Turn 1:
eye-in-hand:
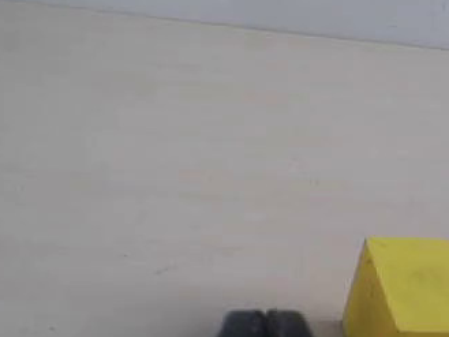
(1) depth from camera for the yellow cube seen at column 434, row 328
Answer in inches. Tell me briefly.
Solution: Roughly 10.7 inches from the viewpoint.
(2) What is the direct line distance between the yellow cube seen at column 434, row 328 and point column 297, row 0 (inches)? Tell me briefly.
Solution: 16.6 inches or so.
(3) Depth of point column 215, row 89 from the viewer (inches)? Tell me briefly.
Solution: Somewhere near 21.4 inches.
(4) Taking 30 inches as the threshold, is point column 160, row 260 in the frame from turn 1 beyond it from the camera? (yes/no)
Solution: no
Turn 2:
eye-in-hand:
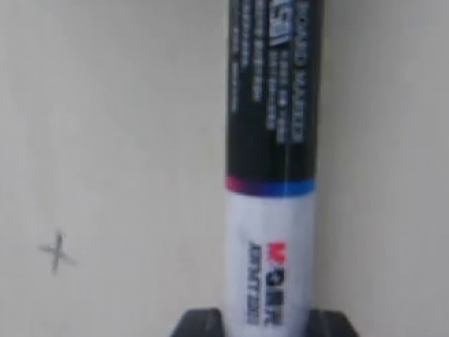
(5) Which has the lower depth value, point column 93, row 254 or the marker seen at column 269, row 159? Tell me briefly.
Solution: The marker seen at column 269, row 159 is nearer.
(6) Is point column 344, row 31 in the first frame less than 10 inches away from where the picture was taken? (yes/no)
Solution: no
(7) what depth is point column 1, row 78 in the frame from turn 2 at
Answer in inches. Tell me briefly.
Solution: 5.6 inches.
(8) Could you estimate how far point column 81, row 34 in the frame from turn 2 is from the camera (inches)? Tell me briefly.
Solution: Its depth is about 5.3 inches.
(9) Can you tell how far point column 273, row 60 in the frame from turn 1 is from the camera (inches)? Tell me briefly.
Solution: Somewhere near 23.5 inches.
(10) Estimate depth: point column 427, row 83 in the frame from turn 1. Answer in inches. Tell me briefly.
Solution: Approximately 23.1 inches.
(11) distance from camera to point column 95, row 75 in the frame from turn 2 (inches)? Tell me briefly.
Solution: It's 5.4 inches away.
